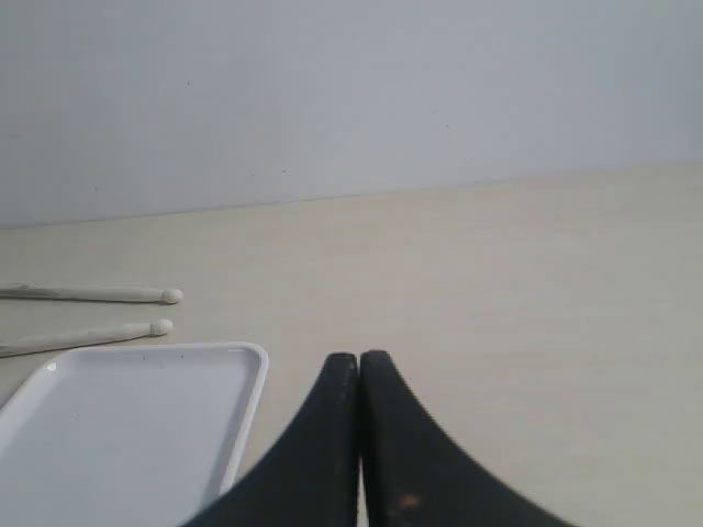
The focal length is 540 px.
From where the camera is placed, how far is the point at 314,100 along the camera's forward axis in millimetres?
646

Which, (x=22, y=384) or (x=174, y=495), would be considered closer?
(x=174, y=495)

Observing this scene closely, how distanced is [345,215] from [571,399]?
363 mm

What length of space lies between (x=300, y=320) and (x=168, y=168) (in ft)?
1.074

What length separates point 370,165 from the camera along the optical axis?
2.266 ft

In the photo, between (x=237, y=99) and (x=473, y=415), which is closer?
(x=473, y=415)

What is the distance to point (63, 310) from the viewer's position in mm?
539

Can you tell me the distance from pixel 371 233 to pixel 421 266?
0.093 m

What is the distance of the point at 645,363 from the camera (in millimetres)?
394

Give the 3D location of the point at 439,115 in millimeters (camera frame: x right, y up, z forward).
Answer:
(109, 153, 655)

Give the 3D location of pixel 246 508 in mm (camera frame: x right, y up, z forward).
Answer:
(-12, -32, 65)

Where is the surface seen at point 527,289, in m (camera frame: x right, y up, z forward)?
(0.161, -0.043, 0.493)

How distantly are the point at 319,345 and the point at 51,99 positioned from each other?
46.4cm

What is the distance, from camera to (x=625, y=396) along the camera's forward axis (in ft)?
1.212

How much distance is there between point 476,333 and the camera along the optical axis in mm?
444

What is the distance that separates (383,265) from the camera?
55.5 cm

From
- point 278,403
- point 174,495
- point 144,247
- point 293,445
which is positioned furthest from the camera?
point 144,247

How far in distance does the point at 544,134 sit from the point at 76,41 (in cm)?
55.7

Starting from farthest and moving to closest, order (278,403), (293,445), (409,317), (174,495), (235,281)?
(235,281) > (409,317) > (278,403) > (174,495) > (293,445)

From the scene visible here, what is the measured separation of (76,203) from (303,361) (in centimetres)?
45.8

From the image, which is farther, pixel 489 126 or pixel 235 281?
pixel 489 126

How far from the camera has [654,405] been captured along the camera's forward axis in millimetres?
360

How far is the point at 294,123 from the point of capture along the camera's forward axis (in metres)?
0.661
